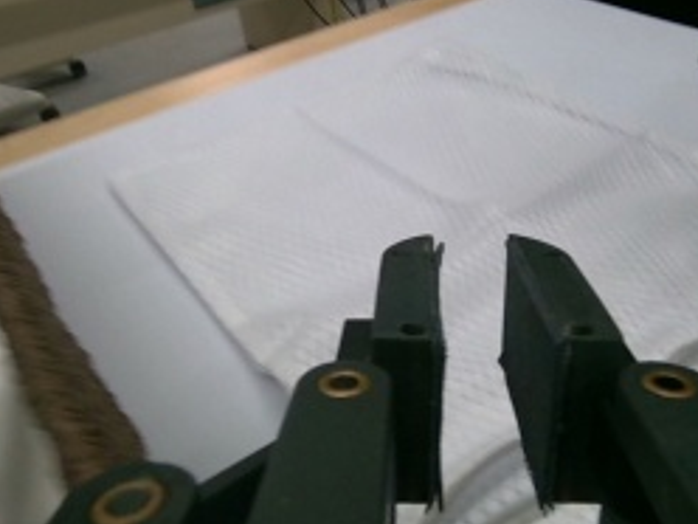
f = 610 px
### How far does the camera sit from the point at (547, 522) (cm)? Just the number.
19.9

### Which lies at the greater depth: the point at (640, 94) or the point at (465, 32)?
point at (465, 32)

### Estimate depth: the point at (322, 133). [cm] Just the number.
41.4

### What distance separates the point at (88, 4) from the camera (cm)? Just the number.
134.9

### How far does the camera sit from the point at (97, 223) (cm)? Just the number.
36.4

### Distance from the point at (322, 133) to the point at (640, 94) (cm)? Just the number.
22.3

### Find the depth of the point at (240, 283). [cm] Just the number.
30.9

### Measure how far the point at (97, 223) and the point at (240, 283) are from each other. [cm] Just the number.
11.0

